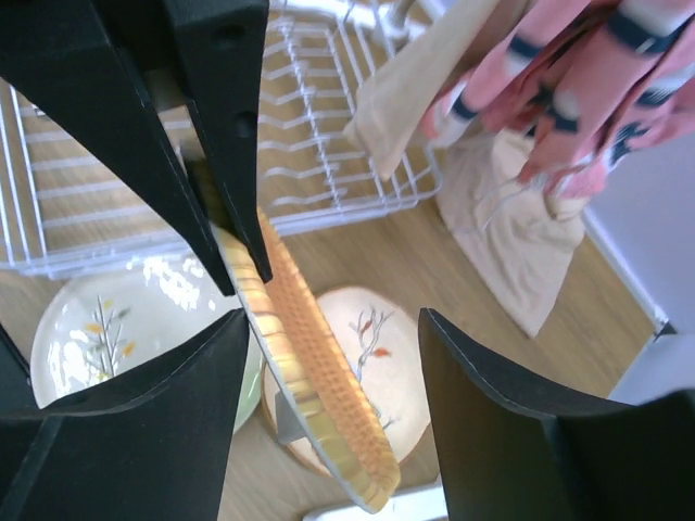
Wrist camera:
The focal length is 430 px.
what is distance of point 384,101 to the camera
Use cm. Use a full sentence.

From where the picture was taken, point 384,101 is about 33 cm away.

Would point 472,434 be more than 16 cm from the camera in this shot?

No

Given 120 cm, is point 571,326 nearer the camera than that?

Yes

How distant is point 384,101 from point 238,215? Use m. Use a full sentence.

Point 384,101 lies at a distance from point 238,215 of about 0.22 m.

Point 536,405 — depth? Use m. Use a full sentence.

Relative to the camera, point 536,405 sits at a depth of 0.07 m.

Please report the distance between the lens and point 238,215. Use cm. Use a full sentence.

Point 238,215 appears at a camera distance of 15 cm.

